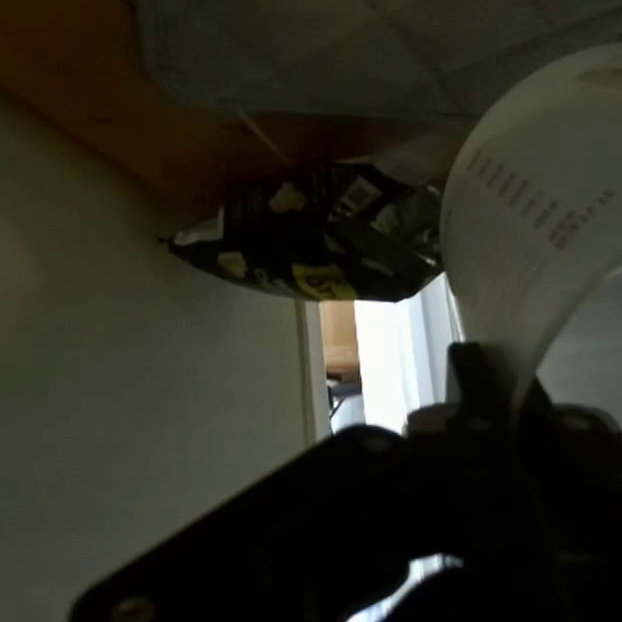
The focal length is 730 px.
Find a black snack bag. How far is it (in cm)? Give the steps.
Pixel: (323, 234)
Edges: (303, 297), (305, 166)
Apparent size = sqrt((305 - 303)^2 + (297 - 166)^2) = 131 px
Real size ≈ 7.7 cm
Distance = focal length * real size / apparent size = 730 * 7.7 / 131 = 42.9 cm
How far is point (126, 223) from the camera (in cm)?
43.4
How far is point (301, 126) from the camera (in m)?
0.37
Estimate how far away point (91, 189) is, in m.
0.41
